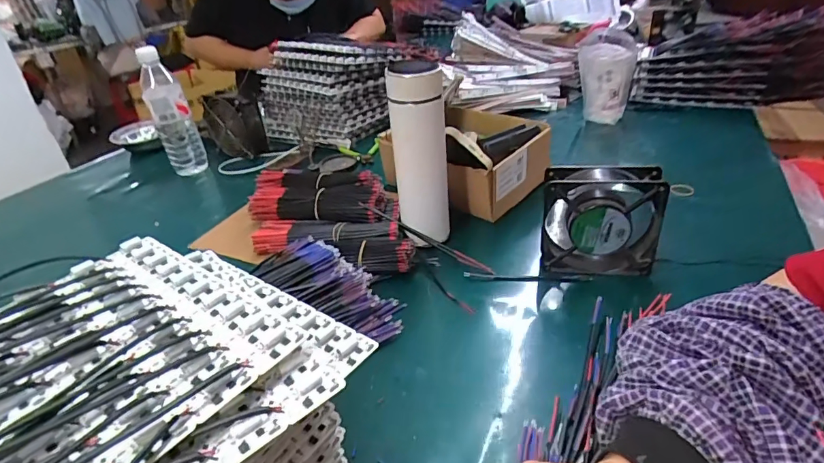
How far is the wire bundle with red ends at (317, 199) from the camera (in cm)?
68.2
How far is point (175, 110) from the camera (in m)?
0.813
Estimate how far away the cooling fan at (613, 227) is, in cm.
52.3
